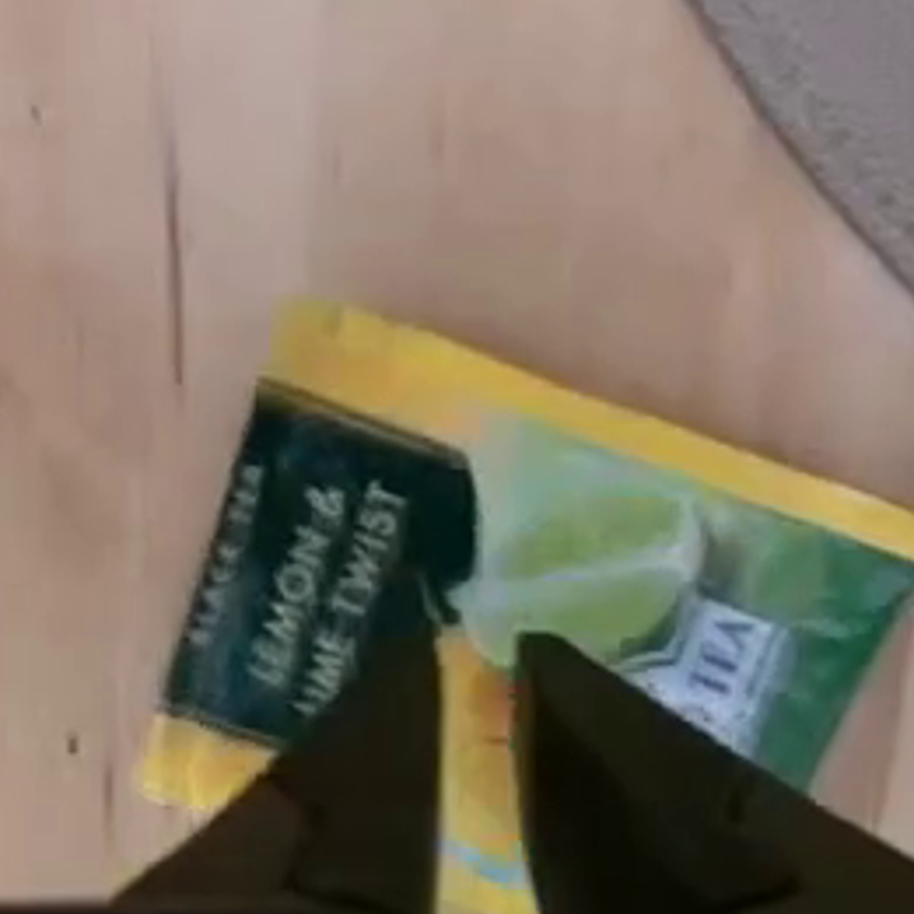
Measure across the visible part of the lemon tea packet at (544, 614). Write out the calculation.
Actual size ≈ 6.3 cm
Edges: (445, 897), (618, 408)
Size in pixels = √((618 − 445)² + (897 − 408)²) = 519 px
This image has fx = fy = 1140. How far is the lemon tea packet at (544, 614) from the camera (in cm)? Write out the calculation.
Depth = focal length × actual size / size in pixels = 1140 × 6.3 / 519 = 13.8 cm
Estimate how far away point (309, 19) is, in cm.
12.0
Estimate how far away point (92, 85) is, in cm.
12.4
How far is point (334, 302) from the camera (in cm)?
12.6
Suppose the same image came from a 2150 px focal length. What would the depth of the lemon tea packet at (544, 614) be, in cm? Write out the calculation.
Depth = focal length × actual size / size in pixels = 2150 × 6.3 / 519 = 26.1 cm
